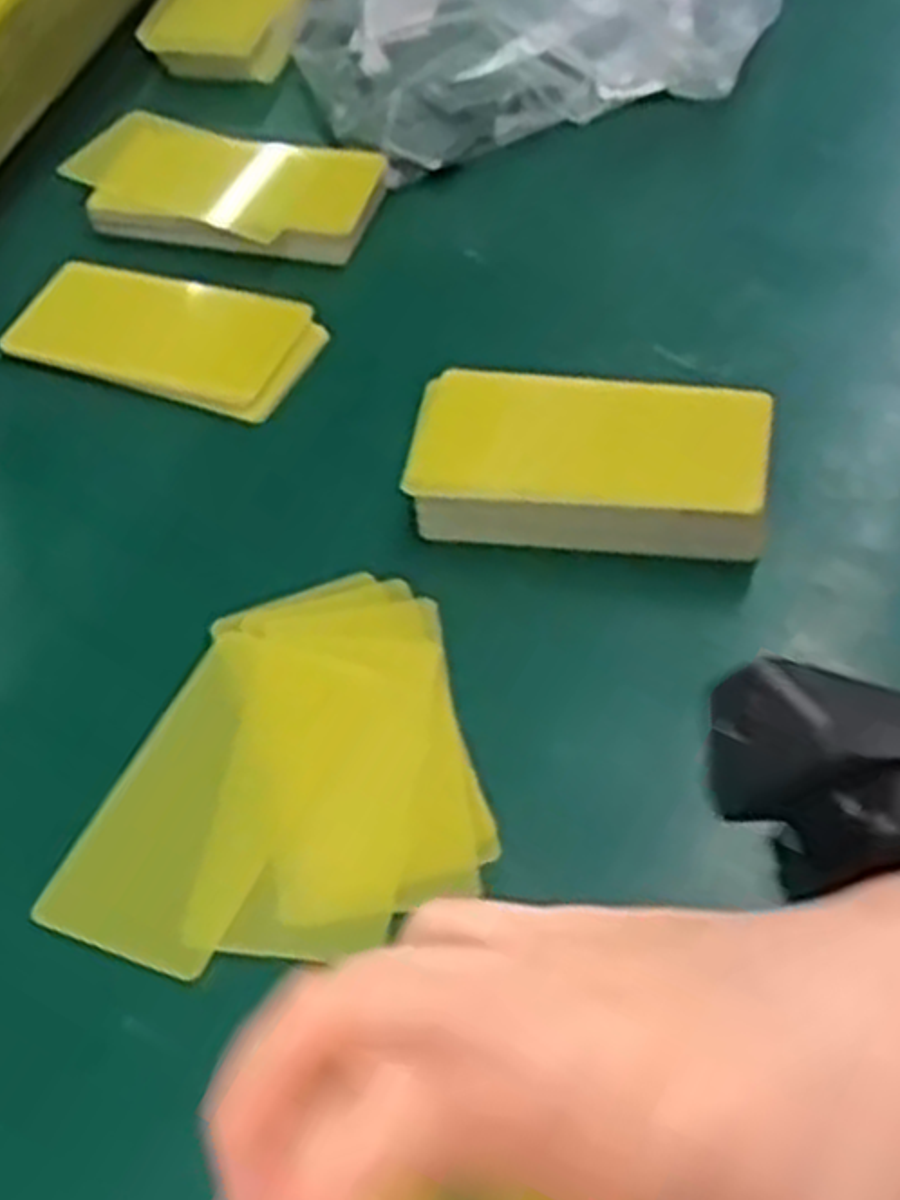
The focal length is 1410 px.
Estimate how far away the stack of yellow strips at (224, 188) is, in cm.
74.3
